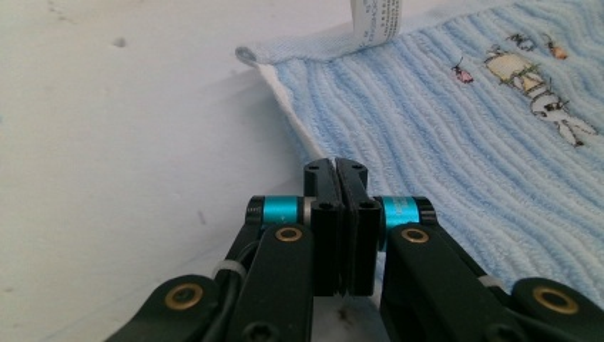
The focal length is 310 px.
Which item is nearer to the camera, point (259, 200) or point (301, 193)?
point (259, 200)

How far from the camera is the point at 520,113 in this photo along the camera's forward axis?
14.4 centimetres

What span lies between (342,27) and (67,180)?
5.30 inches

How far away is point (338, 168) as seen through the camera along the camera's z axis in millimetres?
97

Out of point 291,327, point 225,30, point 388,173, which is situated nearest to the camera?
point 291,327

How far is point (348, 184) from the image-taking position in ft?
0.28

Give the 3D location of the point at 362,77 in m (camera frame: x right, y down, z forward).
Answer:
(0.027, -0.042, 0.139)

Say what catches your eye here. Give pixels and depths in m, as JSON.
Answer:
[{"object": "towel", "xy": [462, 143], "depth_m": 0.133}]

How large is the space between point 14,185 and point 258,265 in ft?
0.36

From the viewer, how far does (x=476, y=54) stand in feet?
0.53

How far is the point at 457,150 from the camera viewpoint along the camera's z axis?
132 mm

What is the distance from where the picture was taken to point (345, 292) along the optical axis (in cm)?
9.2

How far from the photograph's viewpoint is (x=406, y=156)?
12.1 centimetres

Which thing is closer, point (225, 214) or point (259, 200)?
point (259, 200)

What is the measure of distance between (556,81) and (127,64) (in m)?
0.21

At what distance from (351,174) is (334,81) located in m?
0.06

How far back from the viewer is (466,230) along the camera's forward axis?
0.10 meters

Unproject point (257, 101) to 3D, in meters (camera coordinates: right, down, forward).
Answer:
(-0.020, -0.031, 0.137)
